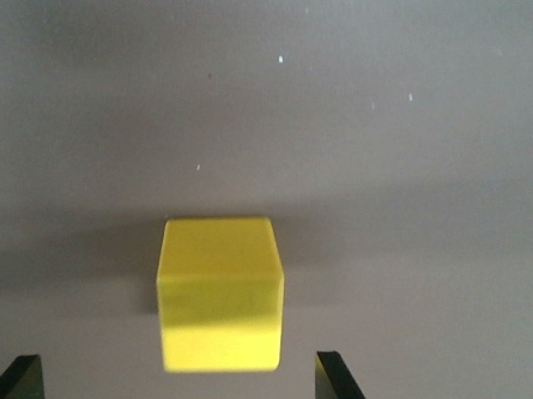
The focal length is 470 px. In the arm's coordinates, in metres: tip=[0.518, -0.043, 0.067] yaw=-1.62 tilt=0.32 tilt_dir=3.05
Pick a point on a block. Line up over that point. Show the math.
Block: at (219, 295)
Spot straight below the gripper: (183, 313)
Offset right in the picture ≈ 0.015 m
Offset up in the picture ≈ 0.010 m
Picture right, in the arm's axes = (cos(yaw), sin(yaw)) = (cos(-1.62), sin(-1.62)) = (-0.049, -0.999)
Picture up, in the arm's axes = (-sin(yaw), cos(yaw)) = (0.999, -0.049)
Move = offset right × picture right + offset up × picture up = 0.015 × (-0.049, -0.999) + 0.010 × (0.999, -0.049) = (0.009, -0.015) m
Target = tip + move = (0.518, -0.043) + (0.009, -0.015) = (0.527, -0.058) m
Length of the move = √(0.009² + (-0.015)²) = 0.017 m
Lined up before moving (within 0.02 m)? 0.017 < 0.02, so yes
